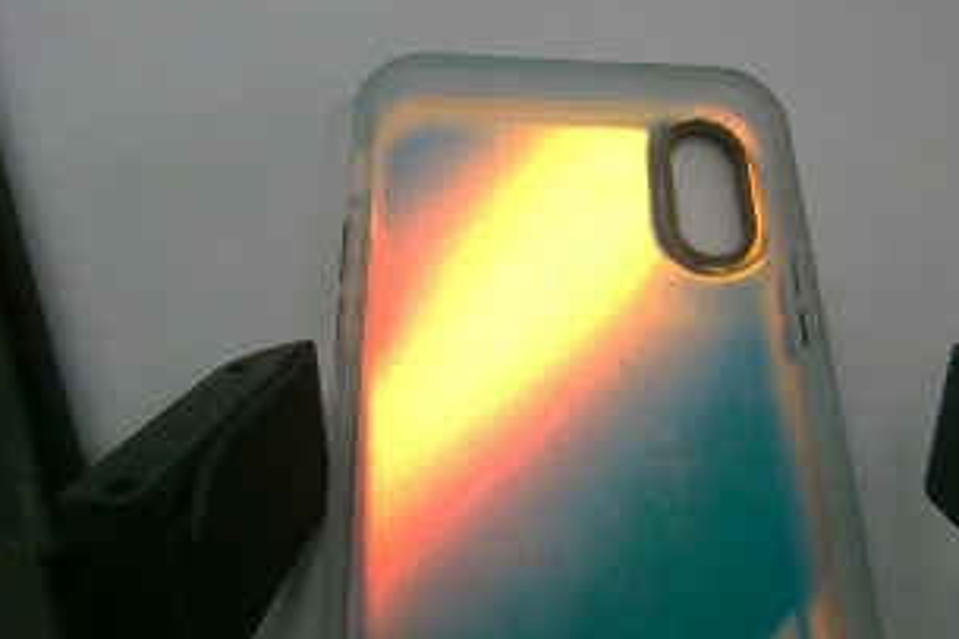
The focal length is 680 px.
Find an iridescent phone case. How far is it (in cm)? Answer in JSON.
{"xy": [583, 445], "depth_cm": 10.4}
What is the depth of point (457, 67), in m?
0.126
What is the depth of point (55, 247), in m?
0.104
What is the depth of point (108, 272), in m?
0.103
